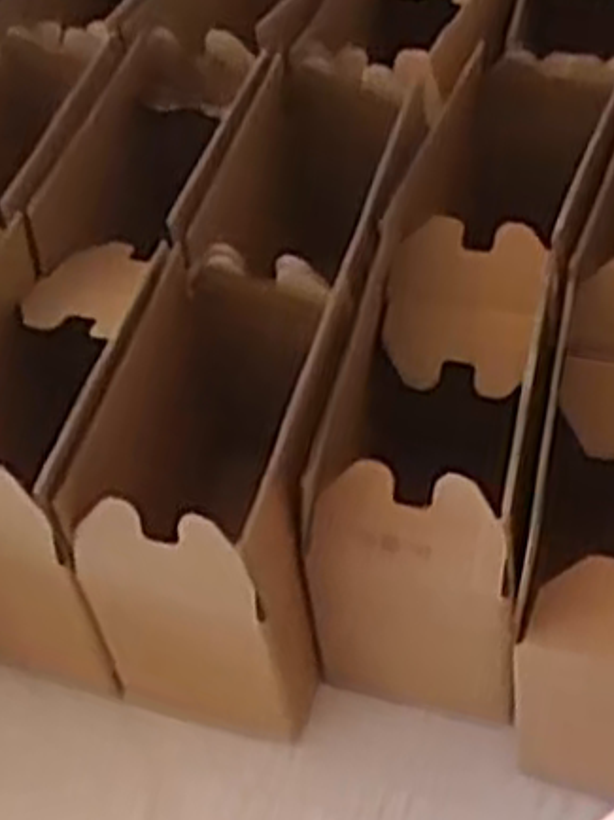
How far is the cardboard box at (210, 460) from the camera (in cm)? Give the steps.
Edge pixels: (223, 269), (177, 716)
Physical size ≈ 25.3 cm
Size in the image = √((223 − 177)² + (716 − 269)²) = 449 px
Focal length ≈ 1300 px
Distance = focal length × physical size / size in the image = 1300 × 25.3 / 449 = 73.3 cm
